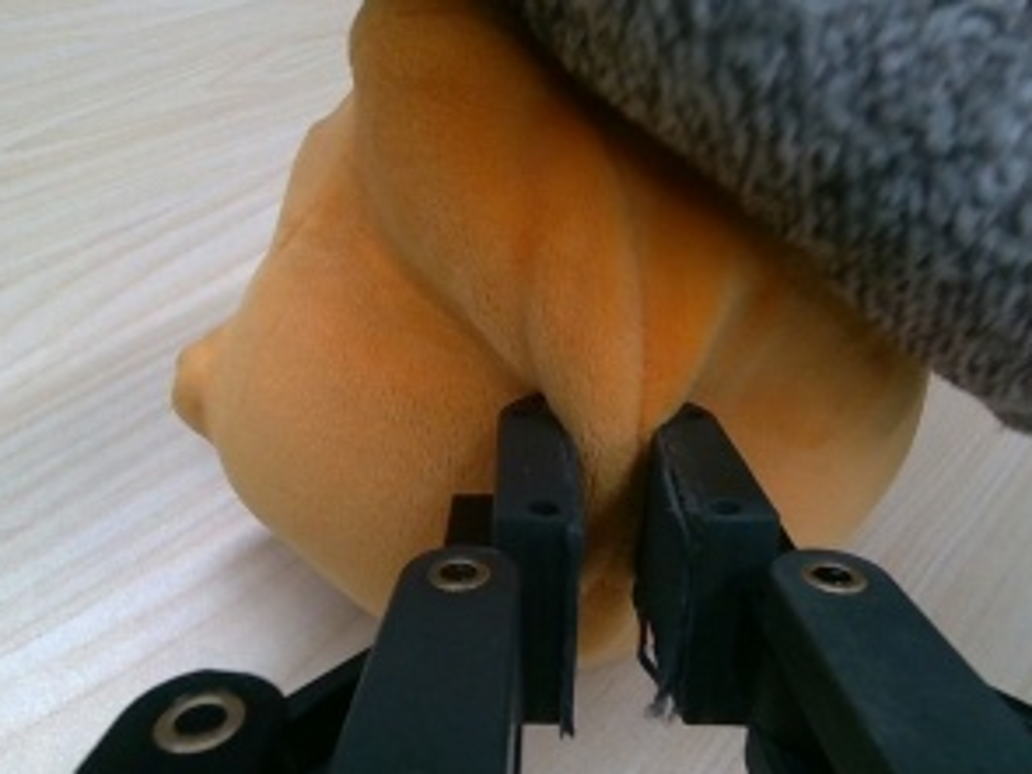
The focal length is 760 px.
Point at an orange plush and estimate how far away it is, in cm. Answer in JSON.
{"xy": [505, 260], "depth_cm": 9.2}
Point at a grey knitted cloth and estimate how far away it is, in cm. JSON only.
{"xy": [1005, 253], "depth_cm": 9.0}
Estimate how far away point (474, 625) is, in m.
0.064
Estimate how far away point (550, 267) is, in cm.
9.1
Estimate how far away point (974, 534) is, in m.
0.215
